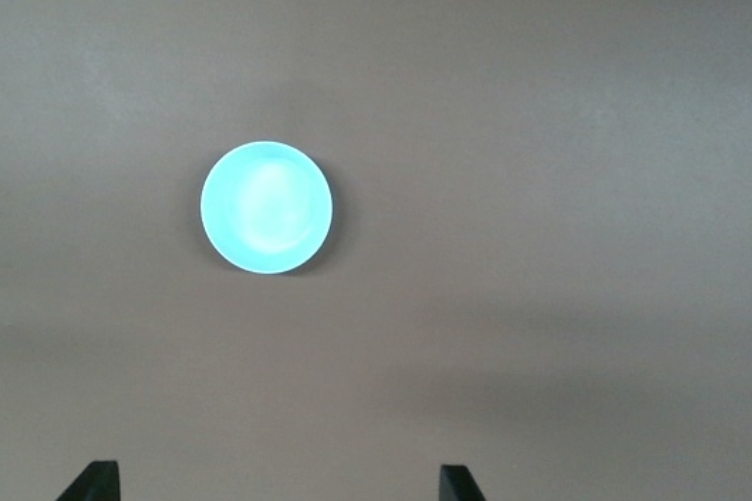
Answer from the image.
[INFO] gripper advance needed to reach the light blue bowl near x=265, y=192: 378 millimetres
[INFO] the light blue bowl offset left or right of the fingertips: left: 39 millimetres
